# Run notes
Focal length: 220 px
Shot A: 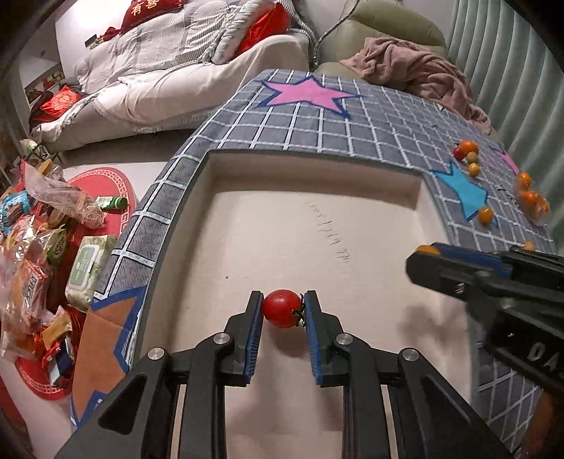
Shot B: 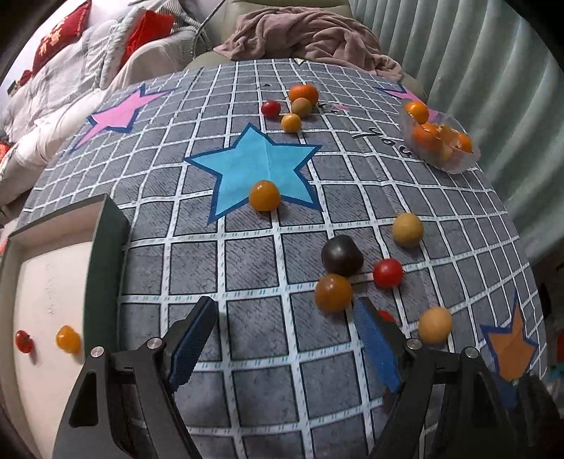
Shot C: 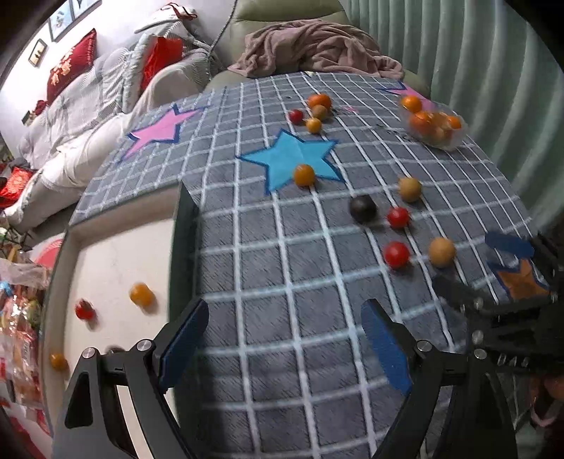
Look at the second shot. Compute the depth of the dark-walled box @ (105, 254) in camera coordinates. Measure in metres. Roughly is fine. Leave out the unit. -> 0.11
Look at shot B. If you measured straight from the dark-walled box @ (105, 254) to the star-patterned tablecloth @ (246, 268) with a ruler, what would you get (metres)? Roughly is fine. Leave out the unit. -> 0.10
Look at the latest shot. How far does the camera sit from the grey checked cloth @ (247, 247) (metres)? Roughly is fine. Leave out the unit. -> 0.19
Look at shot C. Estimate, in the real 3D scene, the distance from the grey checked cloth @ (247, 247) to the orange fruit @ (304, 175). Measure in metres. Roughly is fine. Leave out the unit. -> 0.09
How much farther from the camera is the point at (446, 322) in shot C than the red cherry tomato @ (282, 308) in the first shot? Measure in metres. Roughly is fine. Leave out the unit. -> 0.02
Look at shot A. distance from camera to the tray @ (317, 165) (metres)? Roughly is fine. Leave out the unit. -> 0.18
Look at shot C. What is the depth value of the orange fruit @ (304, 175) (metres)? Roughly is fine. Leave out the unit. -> 0.21
